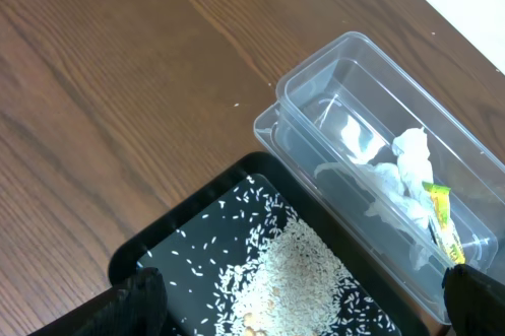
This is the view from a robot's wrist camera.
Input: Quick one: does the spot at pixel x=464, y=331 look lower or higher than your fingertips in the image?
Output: lower
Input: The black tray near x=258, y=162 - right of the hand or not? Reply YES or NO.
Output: NO
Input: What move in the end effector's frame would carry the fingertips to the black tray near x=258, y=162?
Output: left by 51 millimetres, then down by 90 millimetres, then forward by 271 millimetres
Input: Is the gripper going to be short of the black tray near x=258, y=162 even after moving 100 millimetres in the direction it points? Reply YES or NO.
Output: YES
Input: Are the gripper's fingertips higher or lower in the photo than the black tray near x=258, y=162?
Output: lower
